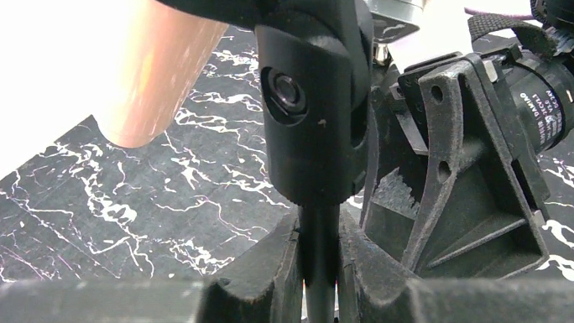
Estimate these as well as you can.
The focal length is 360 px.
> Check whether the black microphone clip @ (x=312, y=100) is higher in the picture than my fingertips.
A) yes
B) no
A
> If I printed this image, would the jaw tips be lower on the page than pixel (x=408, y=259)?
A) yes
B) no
B
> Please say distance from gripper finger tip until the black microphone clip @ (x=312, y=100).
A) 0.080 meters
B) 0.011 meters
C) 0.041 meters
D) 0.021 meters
A
